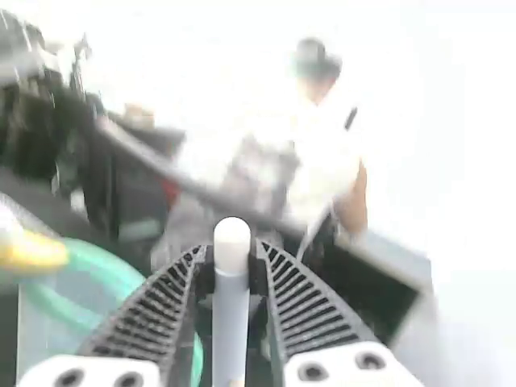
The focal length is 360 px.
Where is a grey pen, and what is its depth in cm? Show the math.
Pixel: (230, 305)
Opposite edges: (212, 301), (249, 302)
Size in the image = √((249 - 212)² + (302 - 301)²) = 37 px
Real size ≈ 1.4 cm
Distance from the camera = focal length · real size / size in the image = 360 · 1.4 / 37 = 13.6 cm
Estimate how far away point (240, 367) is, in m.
0.15
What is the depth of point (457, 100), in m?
1.35
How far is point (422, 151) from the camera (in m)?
1.41
